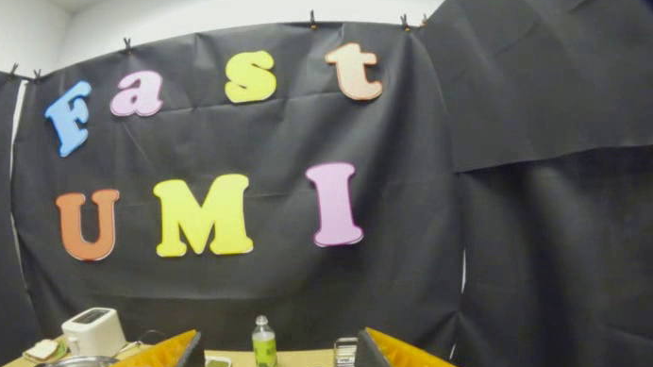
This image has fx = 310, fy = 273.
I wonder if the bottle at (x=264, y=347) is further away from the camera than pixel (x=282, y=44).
No

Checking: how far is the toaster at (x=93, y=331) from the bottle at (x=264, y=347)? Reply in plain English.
My estimate is 517 mm.

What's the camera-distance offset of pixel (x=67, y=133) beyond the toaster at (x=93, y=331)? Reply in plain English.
By about 371 mm.

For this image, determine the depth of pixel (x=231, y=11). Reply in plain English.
1173 mm or so.

